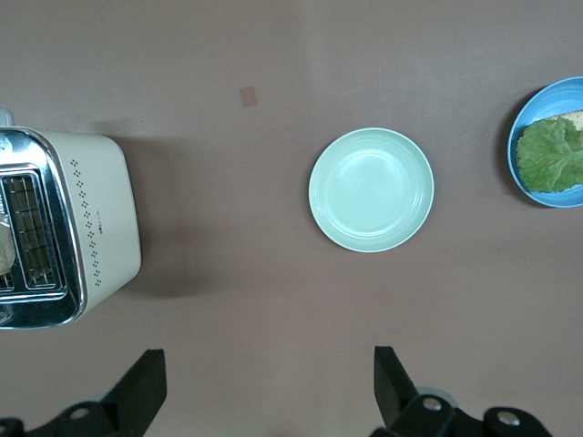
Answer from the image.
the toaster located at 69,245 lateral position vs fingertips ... Left 26 centimetres.
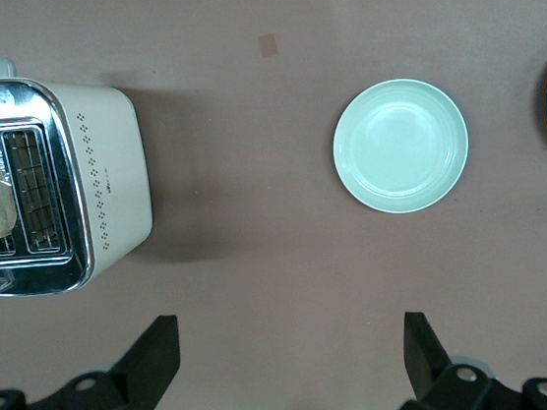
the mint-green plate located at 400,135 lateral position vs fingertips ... Right 13 centimetres.
